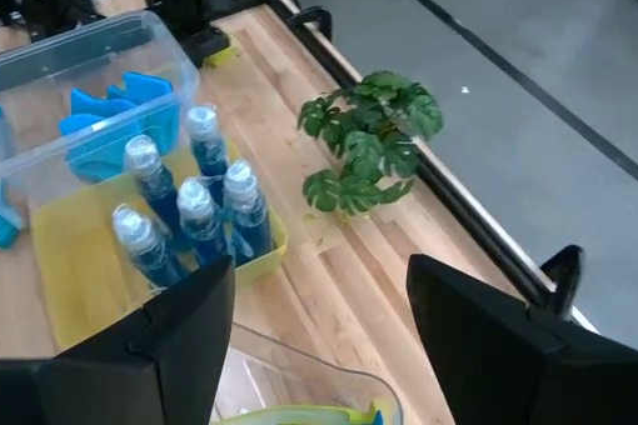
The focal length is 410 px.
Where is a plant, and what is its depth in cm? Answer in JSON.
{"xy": [390, 113], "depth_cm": 49.2}
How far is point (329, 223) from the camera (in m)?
0.53
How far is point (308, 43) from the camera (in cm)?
71.3
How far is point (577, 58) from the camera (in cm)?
193.2
